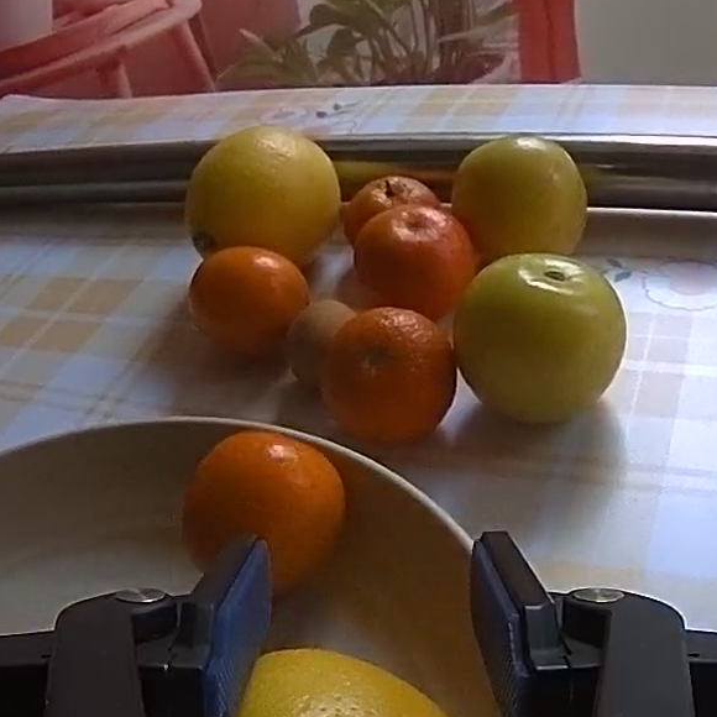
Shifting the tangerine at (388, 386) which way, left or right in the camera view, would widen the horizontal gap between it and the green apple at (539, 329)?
left

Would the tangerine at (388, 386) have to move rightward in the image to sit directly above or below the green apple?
yes

